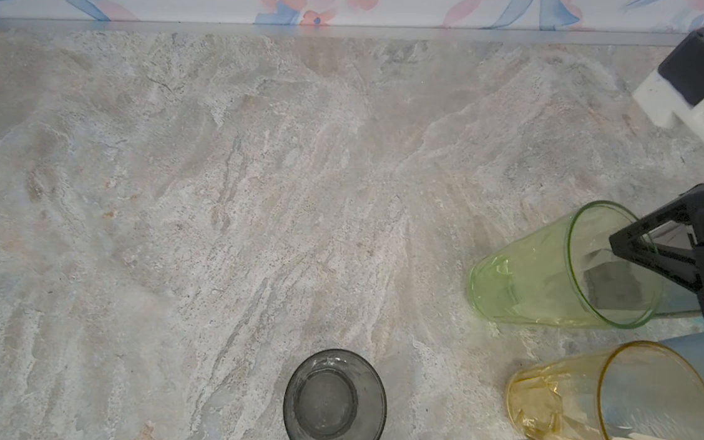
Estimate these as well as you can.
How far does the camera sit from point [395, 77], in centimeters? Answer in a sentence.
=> The camera is separated from point [395, 77] by 48.7 centimeters.
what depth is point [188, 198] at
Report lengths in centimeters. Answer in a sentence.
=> Point [188, 198] has a depth from the camera of 40.4 centimeters.
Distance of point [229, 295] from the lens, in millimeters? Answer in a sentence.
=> Point [229, 295] has a depth from the camera of 381 millimeters.
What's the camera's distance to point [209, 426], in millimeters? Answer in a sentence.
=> Measured from the camera, point [209, 426] is 344 millimeters away.
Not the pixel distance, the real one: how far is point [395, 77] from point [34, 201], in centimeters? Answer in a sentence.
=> Taking depth into account, point [395, 77] and point [34, 201] are 38.2 centimeters apart.
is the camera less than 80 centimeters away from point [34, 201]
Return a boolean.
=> True
